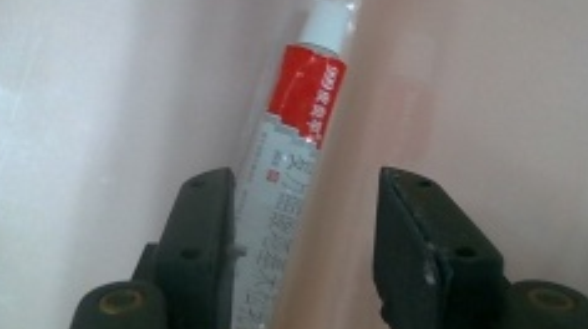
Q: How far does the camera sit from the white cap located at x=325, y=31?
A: 0.179 meters
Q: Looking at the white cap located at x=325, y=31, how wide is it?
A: 0.013 meters
